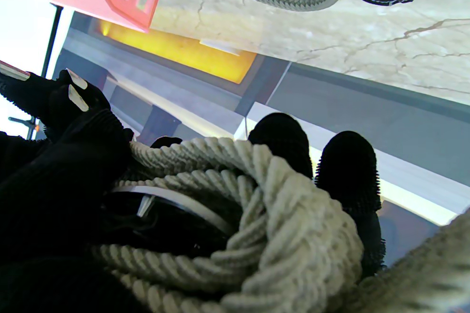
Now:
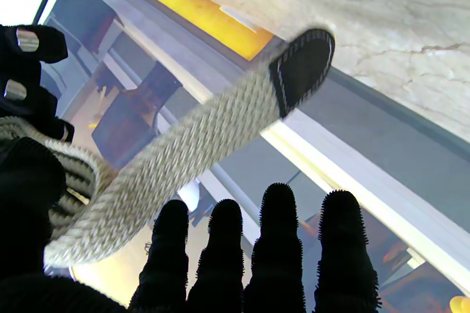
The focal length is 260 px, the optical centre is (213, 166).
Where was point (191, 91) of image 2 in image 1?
[191, 125]
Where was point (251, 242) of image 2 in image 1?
hidden
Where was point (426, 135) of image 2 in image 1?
[439, 113]
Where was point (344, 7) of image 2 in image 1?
[314, 14]
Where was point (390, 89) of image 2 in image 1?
[386, 77]
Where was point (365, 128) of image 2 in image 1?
[372, 121]
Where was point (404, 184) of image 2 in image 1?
[430, 169]
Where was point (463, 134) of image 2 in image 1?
out of view
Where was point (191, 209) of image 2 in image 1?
hidden
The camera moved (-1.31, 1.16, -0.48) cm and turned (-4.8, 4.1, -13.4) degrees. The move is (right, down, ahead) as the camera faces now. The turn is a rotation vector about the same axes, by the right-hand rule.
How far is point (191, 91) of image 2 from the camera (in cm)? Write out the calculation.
Match in image 1: (191, 125)
Lens distortion: small
Corrected for the turn = (191, 125) rotated by (4.8, -4.1, 13.4) degrees = (185, 96)
Shift in x = 185 - 191 = -6 px, too small to triangulate
Depth by eye ~ 53.1 cm
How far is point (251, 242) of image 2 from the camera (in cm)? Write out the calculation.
Match in image 1: hidden, so can't triangulate
Depth by eye ~ 39.0 cm
